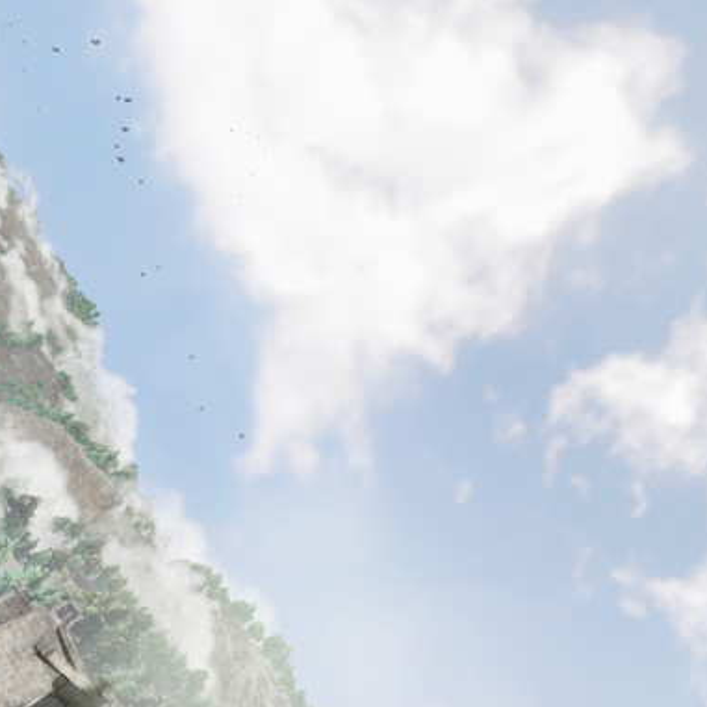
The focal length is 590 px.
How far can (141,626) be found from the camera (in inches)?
2842

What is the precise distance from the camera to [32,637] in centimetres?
3065

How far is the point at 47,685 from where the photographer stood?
30.0 m

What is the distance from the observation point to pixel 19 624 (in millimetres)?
30597

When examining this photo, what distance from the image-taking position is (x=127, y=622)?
71088mm

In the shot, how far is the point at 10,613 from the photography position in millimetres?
34931
